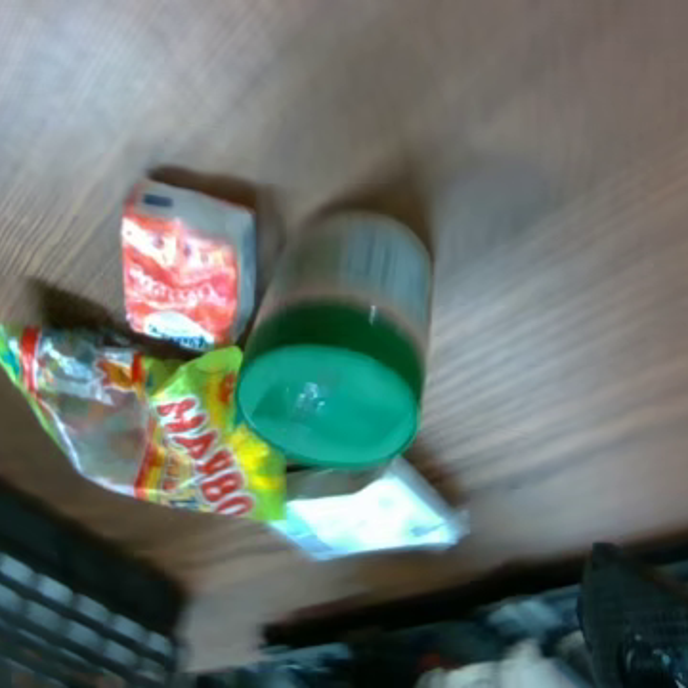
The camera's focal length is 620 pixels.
What's the biggest dimension of the round container? Reply in plain English.
It measures roughly 9.9 cm.
How wide is the round container where the fingers would close on it? Reply in plain English.
6.0 cm or so.
Tell me the distance between the camera and the round container. Reply in plain English.
Close to 19.6 cm.
